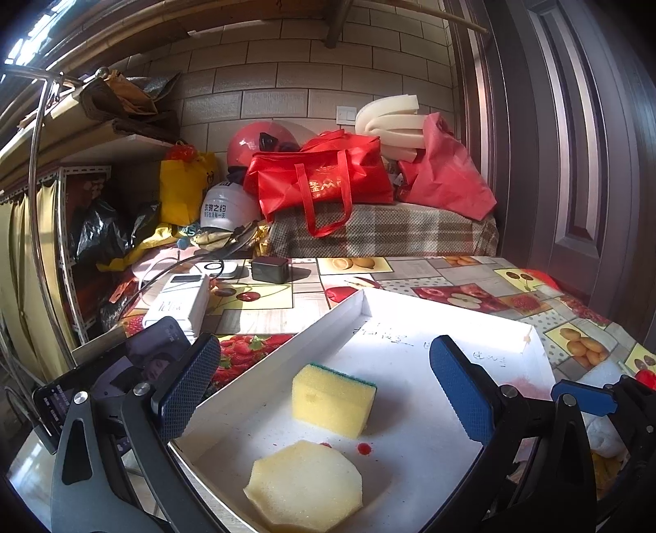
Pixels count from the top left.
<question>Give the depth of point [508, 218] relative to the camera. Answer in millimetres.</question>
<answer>Roughly 698 millimetres.</answer>
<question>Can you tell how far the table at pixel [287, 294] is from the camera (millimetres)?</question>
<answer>I'd say 420 millimetres.</answer>
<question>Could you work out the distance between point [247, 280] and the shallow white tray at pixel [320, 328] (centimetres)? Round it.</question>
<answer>It comes to 26 centimetres.</answer>
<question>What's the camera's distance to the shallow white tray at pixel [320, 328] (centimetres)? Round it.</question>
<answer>27 centimetres or so.</answer>
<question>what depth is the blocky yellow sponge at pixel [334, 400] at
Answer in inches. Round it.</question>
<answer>Depth: 6 inches.</answer>
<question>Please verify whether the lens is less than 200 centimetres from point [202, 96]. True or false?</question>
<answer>true</answer>
